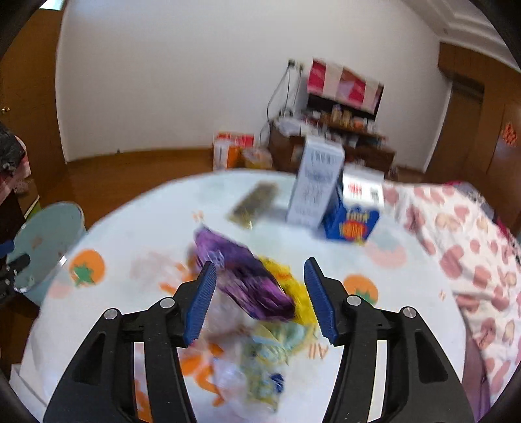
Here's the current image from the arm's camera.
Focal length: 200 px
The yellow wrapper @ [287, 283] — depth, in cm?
15.5 cm
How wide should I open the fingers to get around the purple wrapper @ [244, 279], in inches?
1.6 in
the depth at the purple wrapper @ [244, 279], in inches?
6.0 in
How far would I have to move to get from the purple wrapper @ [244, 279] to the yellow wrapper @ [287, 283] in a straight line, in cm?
3.4 cm
